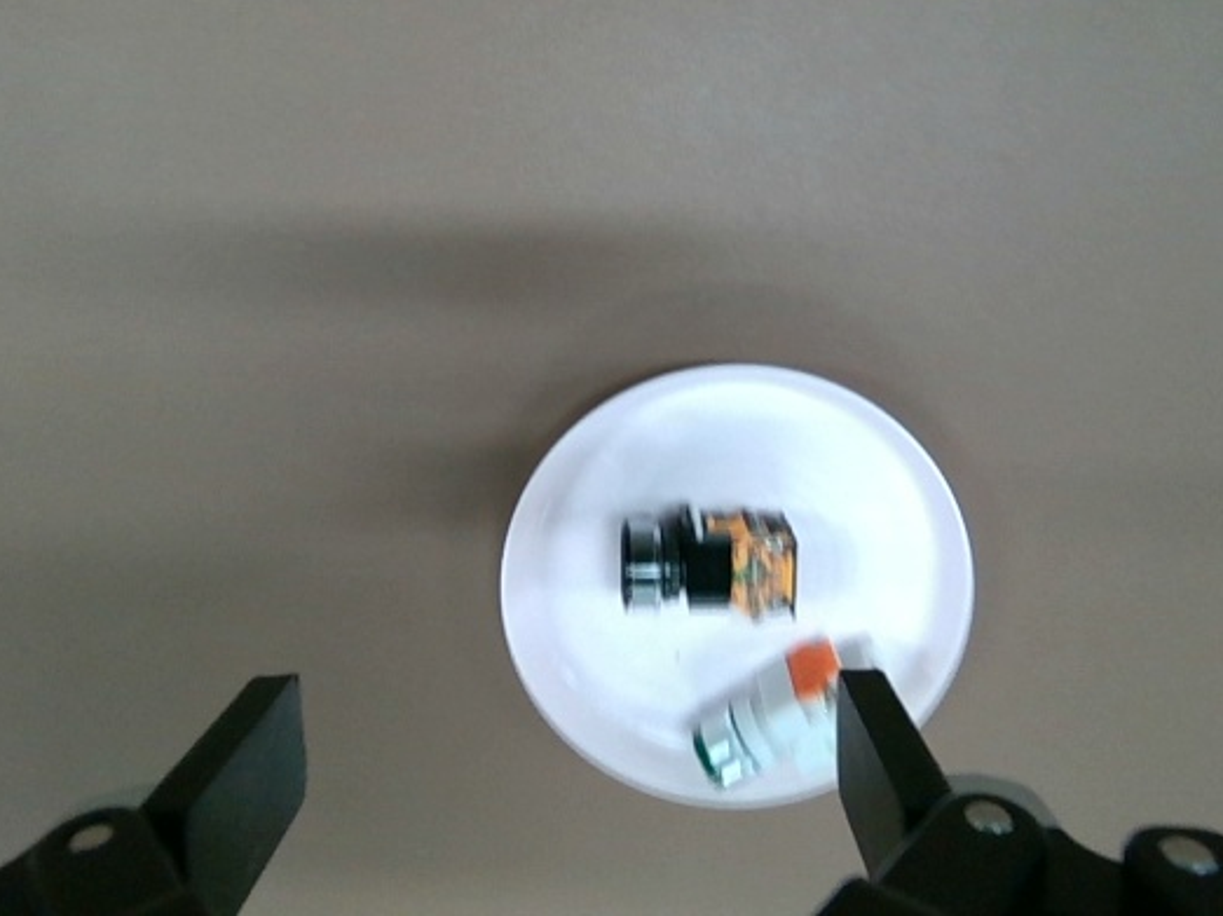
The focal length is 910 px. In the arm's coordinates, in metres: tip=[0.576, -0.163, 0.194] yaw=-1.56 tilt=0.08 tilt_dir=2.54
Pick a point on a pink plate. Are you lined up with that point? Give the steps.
Pink plate: at (682, 460)
Spot straight below the gripper: (618, 422)
Error right in the image ≈ 0.025 m
Error up in the image ≈ -0.016 m
Image right, in the arm's axes = (cos(yaw), sin(yaw)) = (cos(-1.56), sin(-1.56)) = (0.011, -1.000)
Image up, in the arm's axes = (-sin(yaw), cos(yaw)) = (1.000, 0.011)
Move = error right · image right + error up · image up = 0.025 · (0.011, -1.000) + (-0.016) · (1.000, 0.011) = (-0.016, -0.025) m
New position = tip + move = (0.576, -0.163) + (-0.016, -0.025) = (0.560, -0.188) m
Length of the move = √((-0.016)² + (-0.025)²) = 0.030 m
Lined up (within 0.02 m)? 0.030 ≥ 0.02, so no
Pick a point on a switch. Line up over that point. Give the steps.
Switch: at (711, 561)
Spot straight below the gripper: (618, 422)
Error right in the image ≈ 0.034 m
Error up in the image ≈ -0.048 m
Image right, in the arm's axes = (cos(yaw), sin(yaw)) = (cos(-1.56), sin(-1.56)) = (0.011, -1.000)
Image up, in the arm's axes = (-sin(yaw), cos(yaw)) = (1.000, 0.011)
Move = error right · image right + error up · image up = 0.034 · (0.011, -1.000) + (-0.048) · (1.000, 0.011) = (-0.048, -0.035) m
New position = tip + move = (0.576, -0.163) + (-0.048, -0.035) = (0.528, -0.198) m
Length of the move = √((-0.048)² + (-0.035)²) = 0.059 m
Already lined up (within 0.02 m)? 0.059 ≥ 0.02, so no
